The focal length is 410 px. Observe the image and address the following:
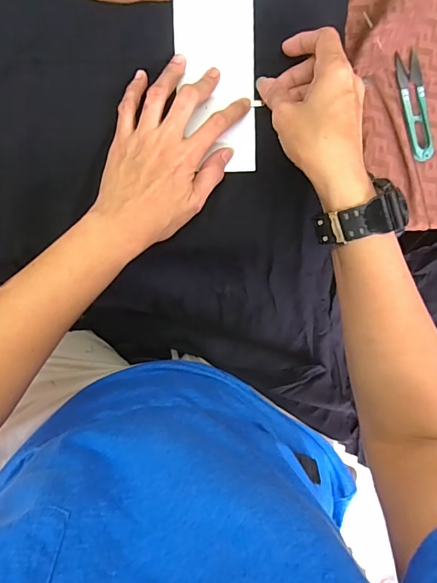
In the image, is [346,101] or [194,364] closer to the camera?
[346,101]

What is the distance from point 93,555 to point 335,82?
0.356 m

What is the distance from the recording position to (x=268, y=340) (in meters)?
0.485

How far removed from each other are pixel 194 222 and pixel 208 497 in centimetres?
21.8

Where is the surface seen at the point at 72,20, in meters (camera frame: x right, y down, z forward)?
(-0.126, -0.234, 0.339)

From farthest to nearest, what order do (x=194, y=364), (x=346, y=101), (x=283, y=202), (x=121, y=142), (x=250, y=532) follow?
1. (x=194, y=364)
2. (x=283, y=202)
3. (x=121, y=142)
4. (x=346, y=101)
5. (x=250, y=532)

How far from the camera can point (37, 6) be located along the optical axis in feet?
1.090

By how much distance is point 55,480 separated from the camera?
0.945 ft

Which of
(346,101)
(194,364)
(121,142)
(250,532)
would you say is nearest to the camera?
(250,532)

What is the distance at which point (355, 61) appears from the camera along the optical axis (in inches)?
14.47

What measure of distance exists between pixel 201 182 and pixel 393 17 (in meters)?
0.230

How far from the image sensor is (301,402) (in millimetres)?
487

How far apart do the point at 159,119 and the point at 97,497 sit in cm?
29.0

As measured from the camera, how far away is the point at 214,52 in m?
0.362

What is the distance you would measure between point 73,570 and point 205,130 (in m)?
0.316

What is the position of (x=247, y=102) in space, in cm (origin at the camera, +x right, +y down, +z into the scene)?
(2.6, -17.3, 36.7)

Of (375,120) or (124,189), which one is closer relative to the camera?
(124,189)

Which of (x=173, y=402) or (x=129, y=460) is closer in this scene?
(x=129, y=460)

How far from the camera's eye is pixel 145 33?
0.350 meters

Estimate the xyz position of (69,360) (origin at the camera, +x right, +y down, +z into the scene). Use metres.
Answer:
(-0.177, 0.081, 0.493)

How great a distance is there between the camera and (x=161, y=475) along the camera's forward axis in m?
0.305

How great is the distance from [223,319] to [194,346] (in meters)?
0.052

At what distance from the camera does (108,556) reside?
0.849 feet
